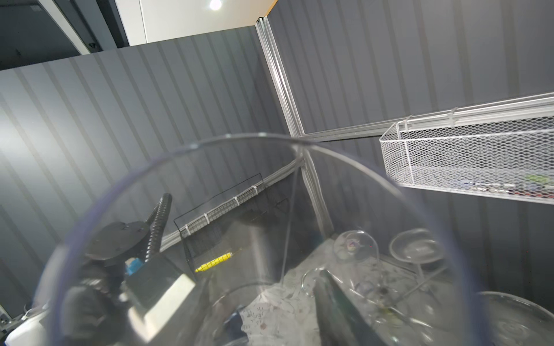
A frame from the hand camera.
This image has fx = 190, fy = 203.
[request] Camera-to-point at x=381, y=55 range?
[reply] It's about 19 inches away.
[request] Where along the depth axis is the point at x=78, y=130, counting from the camera?
[reply] About 21 inches from the camera.
[request] What distance is there between the point at x=147, y=72 and the point at x=102, y=154?
[reply] The distance is about 11 inches.
[request] At what distance from the camera does the point at x=364, y=117 appear?
[reply] 23 inches.
[request] The point at x=147, y=72 is how far from the camera?
[reply] The depth is 24 inches.
[request] Depth check: which is nearer the camera, the point at x=102, y=154 or the point at x=204, y=121?
[reply] Should be the point at x=102, y=154.
[request] Give me the depth of the point at x=247, y=46.
[reply] Roughly 30 inches from the viewpoint.
[request] Distance between the point at x=204, y=121 and the point at x=381, y=55 please
[reply] About 22 inches, straight-line.
